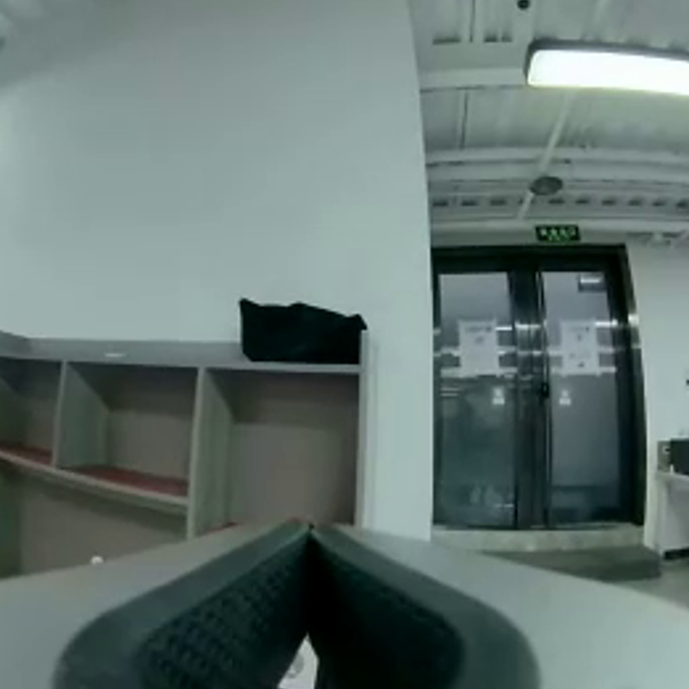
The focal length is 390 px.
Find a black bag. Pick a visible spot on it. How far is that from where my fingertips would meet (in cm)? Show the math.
Where the fingertips would meet: at (283, 507), depth ~ 10.7 cm
Black bag: at (302, 333), depth ~ 62.4 cm
Forward = object depth - fingertip depth = 62.4 - 10.7 = 51.7 cm
Right of the fingertips ~ -0.2 cm
Down from the fingertips ~ -3.3 cm
Straight-line distance = sqrt(forward**2 + right**2 + down**2) = sqrt(51.7**2 + (-0.2)**2 + (-3.3)**2) = 51.8 cm
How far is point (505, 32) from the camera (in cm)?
153.0
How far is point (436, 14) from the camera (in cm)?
150.4
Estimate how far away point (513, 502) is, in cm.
282.8
